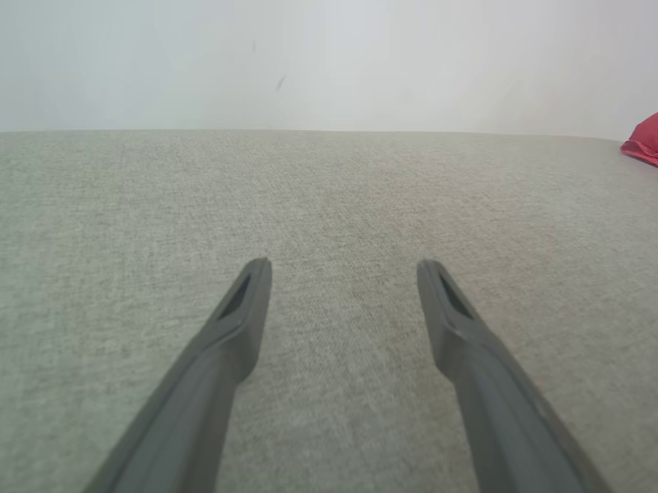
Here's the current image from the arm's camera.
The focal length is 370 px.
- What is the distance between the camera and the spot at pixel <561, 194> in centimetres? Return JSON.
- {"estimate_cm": 24.2}
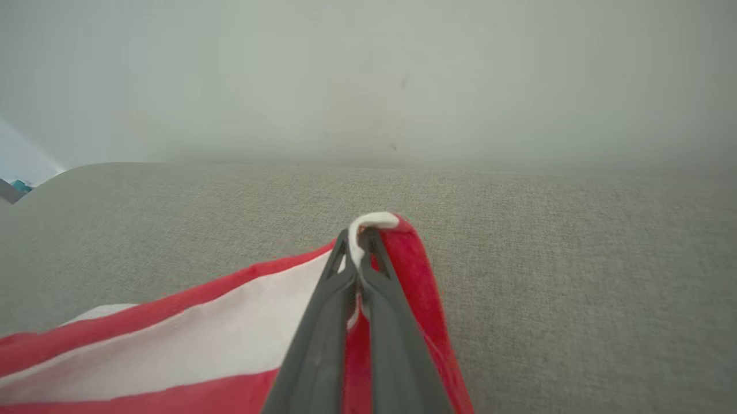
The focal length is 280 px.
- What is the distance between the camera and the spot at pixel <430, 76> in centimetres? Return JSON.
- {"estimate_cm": 29.5}
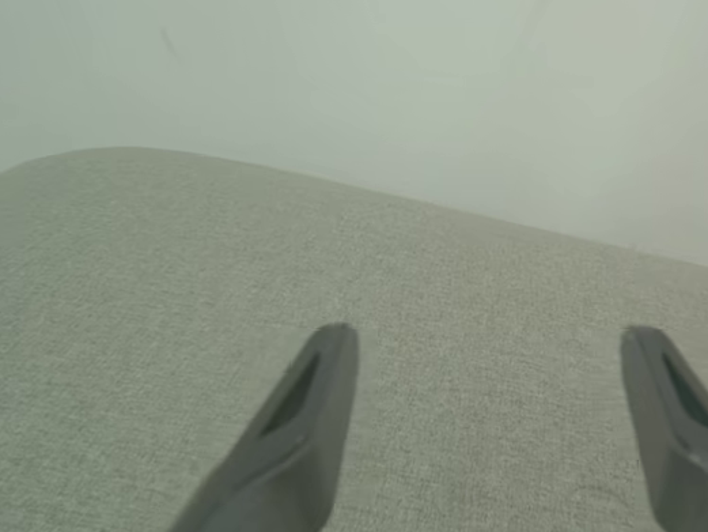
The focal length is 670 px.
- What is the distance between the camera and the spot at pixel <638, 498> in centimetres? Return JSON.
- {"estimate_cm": 22.2}
